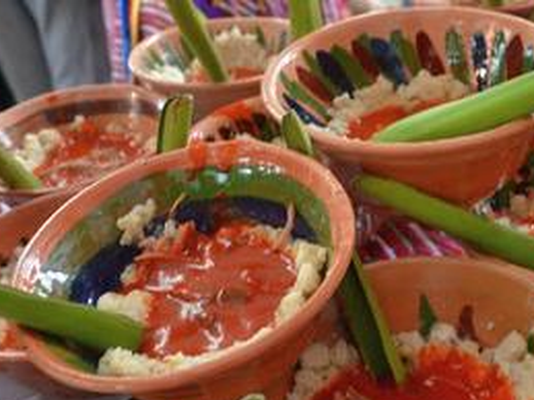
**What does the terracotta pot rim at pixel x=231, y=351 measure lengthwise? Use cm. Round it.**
14 centimetres

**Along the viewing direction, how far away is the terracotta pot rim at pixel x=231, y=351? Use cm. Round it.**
46 centimetres

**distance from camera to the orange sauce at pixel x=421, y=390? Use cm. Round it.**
55 centimetres

